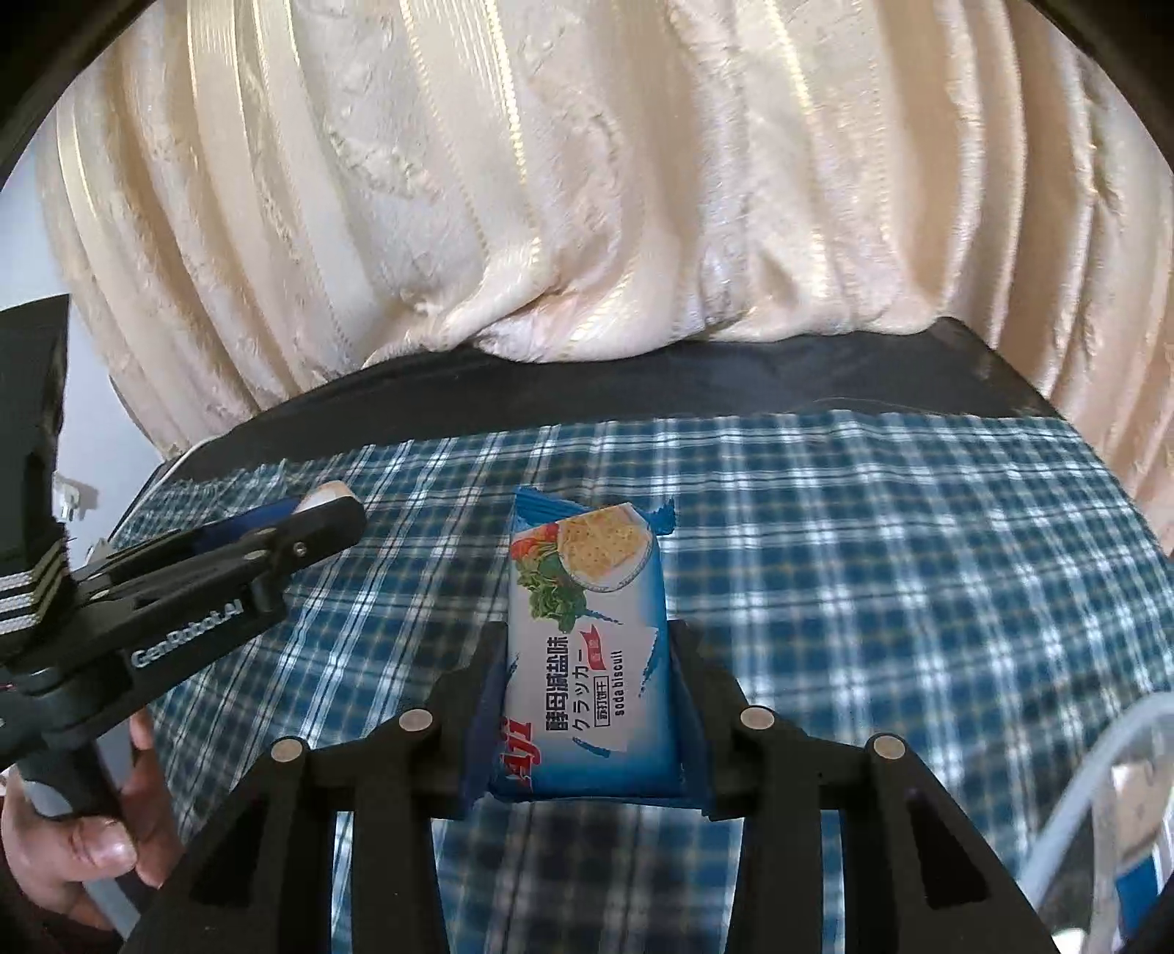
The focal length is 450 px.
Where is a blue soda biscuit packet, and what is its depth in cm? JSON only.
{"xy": [588, 684], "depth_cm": 10.0}
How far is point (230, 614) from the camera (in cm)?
8.1
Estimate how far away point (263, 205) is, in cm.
30.0
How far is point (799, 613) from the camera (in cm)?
16.9
